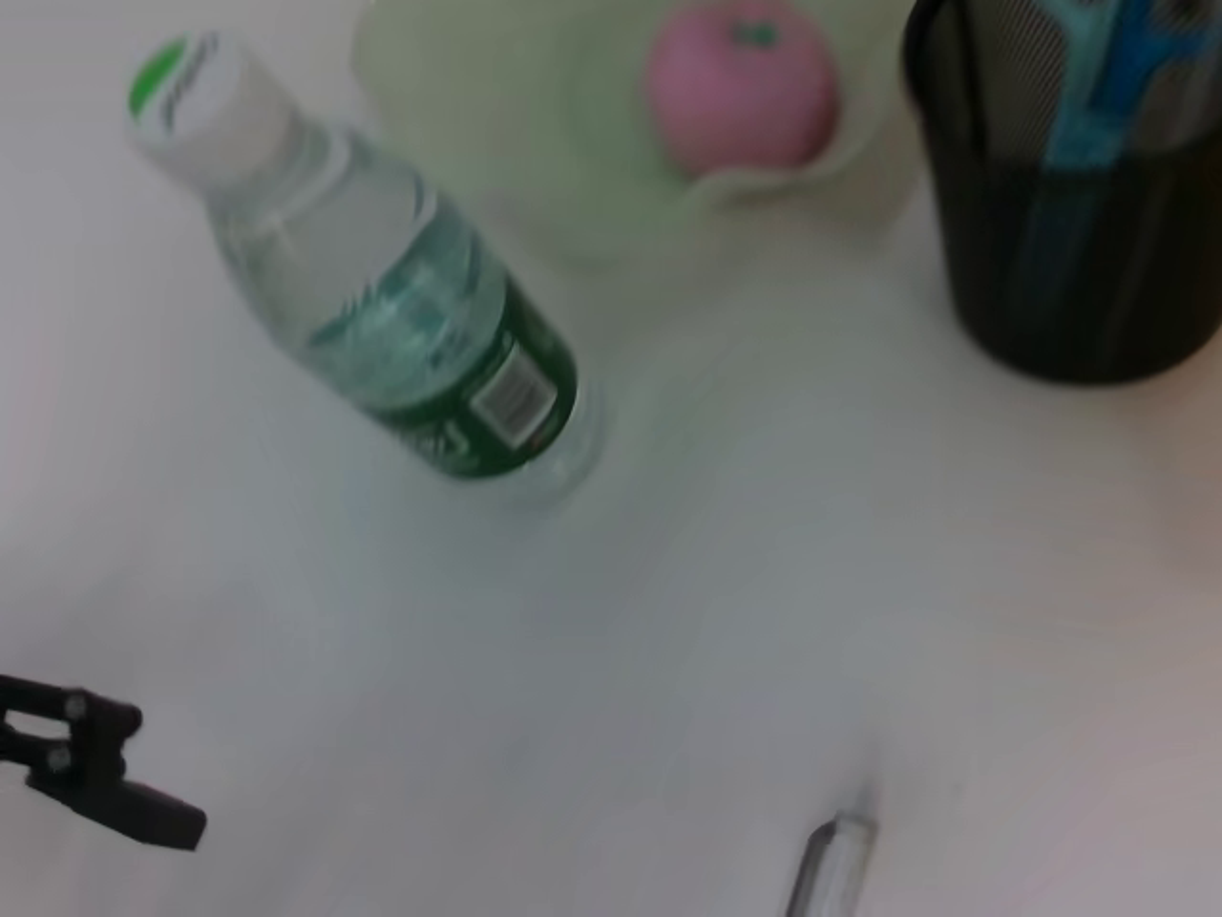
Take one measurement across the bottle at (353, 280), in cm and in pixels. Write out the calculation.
True span ~ 5.4 cm
Endpoints: (290, 352), (434, 191)
Span in pixels = sqrt((434 - 290)**2 + (352 - 191)**2) = 216 px
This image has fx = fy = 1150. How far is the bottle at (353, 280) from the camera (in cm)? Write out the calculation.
Distance from the camera = focal length * true span / span in pixels = 1150 * 5.4 / 216 = 28.8 cm
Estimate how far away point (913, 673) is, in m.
0.313
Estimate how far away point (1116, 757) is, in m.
0.289
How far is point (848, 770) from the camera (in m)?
0.308
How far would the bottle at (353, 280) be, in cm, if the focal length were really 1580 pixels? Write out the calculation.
Distance from the camera = focal length * true span / span in pixels = 1580 * 5.4 / 216 = 39.5 cm
